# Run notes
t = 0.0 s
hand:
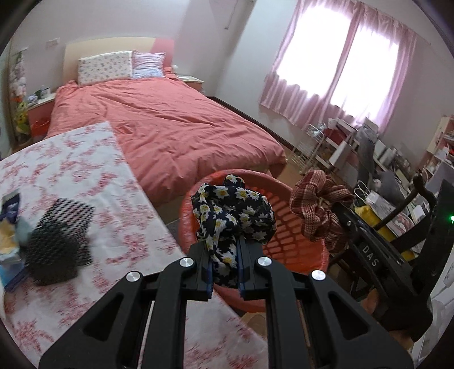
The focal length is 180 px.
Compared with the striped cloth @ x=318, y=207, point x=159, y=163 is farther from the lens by 49.9 cm.
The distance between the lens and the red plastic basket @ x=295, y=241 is 36.7 cm.
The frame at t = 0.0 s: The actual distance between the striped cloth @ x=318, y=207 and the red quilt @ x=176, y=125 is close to 95.4 cm.
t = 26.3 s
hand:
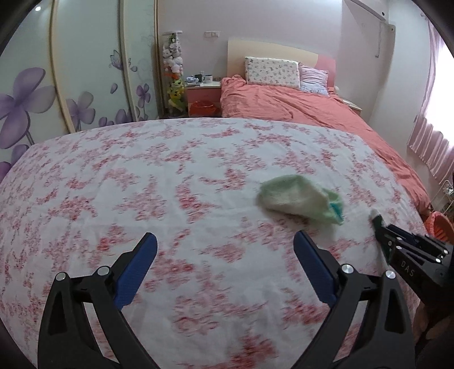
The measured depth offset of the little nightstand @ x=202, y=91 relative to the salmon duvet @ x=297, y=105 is 44.2 cm.
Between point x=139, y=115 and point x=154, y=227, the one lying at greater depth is point x=139, y=115.
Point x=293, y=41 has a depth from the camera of 154.8 cm.
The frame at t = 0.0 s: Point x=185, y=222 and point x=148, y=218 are 5.2 cm apart.
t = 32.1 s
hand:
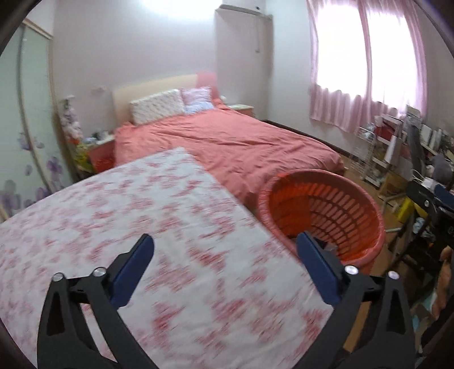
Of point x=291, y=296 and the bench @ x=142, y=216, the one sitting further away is the bench @ x=142, y=216.
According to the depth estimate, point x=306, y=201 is 44.3 cm from the camera.
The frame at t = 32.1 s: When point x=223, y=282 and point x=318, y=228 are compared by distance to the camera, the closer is point x=223, y=282.
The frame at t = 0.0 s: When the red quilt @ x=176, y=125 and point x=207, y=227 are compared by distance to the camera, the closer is point x=207, y=227.
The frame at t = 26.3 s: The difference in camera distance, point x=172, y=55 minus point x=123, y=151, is 130.2 cm.
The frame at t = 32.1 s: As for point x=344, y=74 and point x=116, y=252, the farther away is point x=344, y=74.
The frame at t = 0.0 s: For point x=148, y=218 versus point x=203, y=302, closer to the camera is point x=203, y=302.
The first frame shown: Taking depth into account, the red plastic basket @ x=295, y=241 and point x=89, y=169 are 44.6 cm apart.
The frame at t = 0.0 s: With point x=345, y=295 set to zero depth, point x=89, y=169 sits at 18.7 cm.
